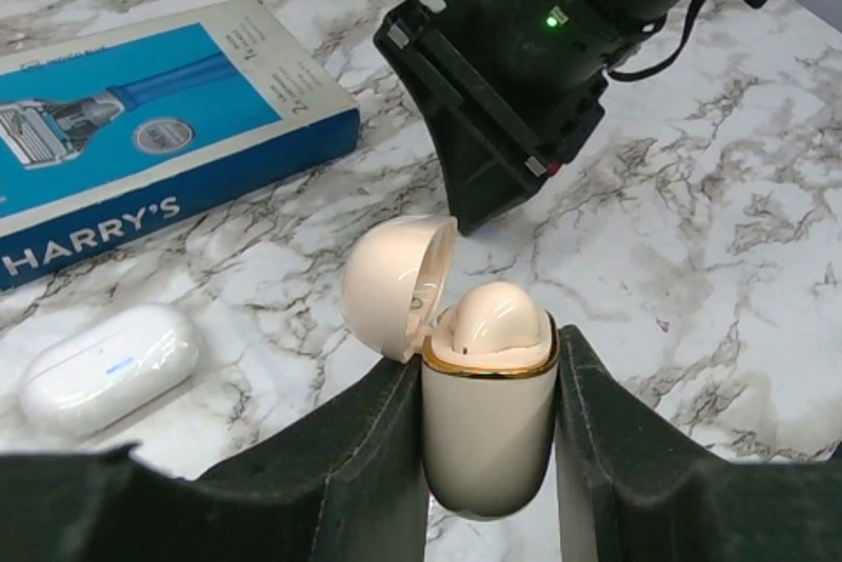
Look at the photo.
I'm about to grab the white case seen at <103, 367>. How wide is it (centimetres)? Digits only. 3.8
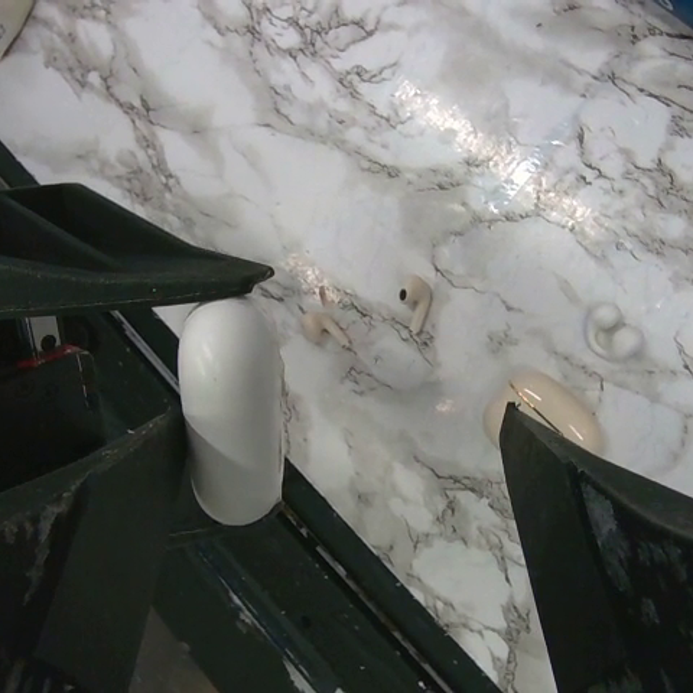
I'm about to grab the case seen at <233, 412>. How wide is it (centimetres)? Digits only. 2.5
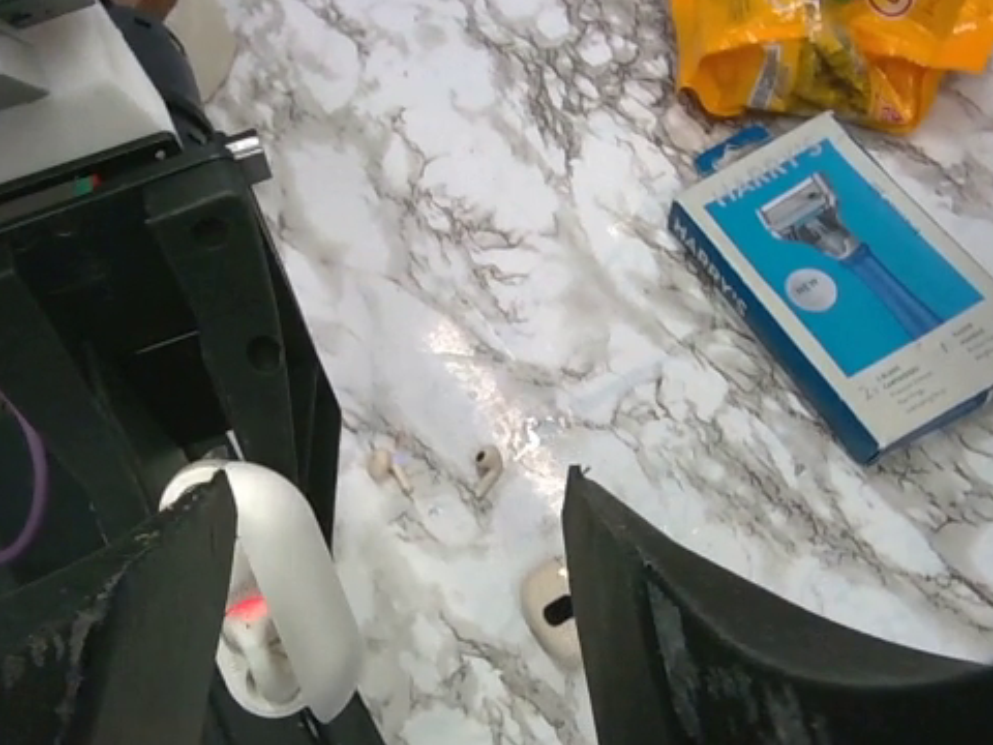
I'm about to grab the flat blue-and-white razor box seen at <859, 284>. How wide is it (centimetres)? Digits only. 12.0
